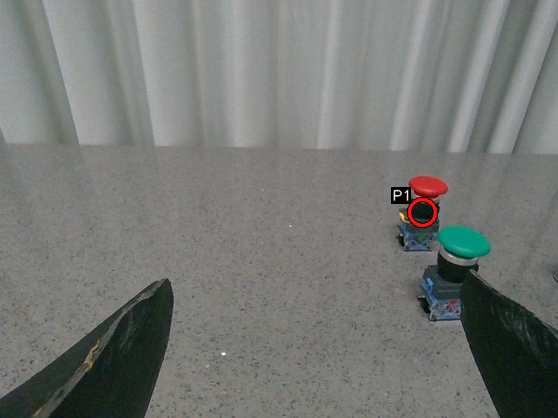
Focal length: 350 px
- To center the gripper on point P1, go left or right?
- Right
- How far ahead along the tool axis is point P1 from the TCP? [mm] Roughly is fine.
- Approx. 234 mm
